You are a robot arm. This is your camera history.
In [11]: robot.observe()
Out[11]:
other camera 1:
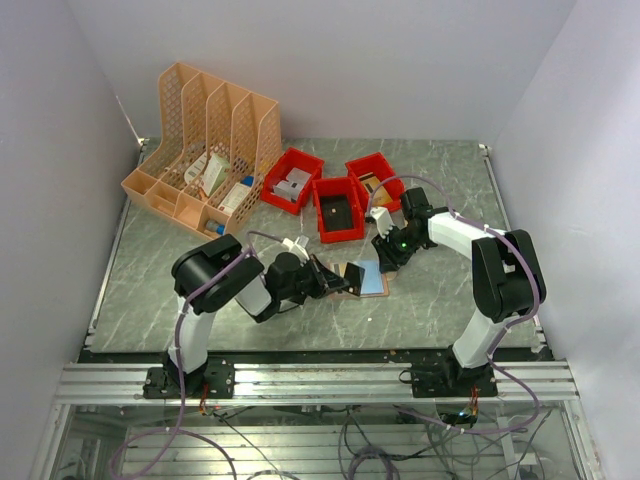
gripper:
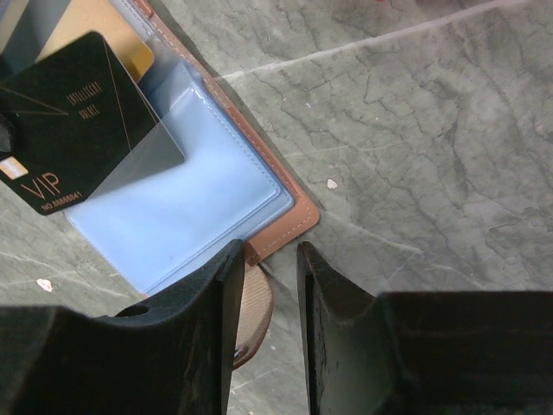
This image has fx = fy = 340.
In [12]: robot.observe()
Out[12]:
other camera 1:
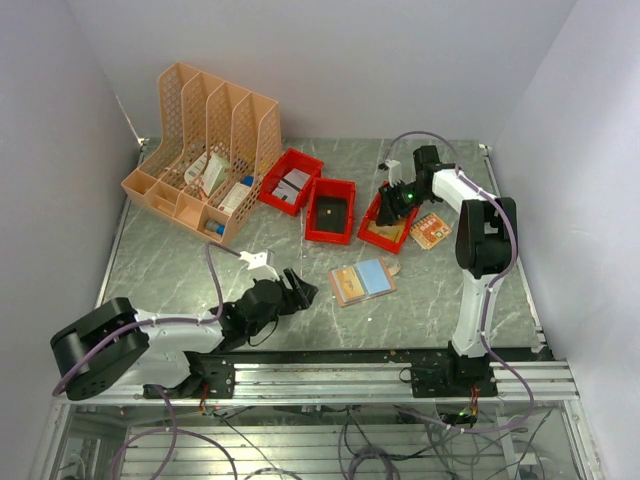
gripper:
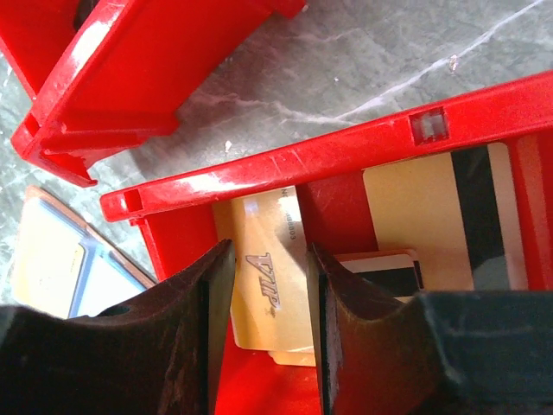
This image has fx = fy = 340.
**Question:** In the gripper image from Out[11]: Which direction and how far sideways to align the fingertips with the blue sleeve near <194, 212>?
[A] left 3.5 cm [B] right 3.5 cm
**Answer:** A

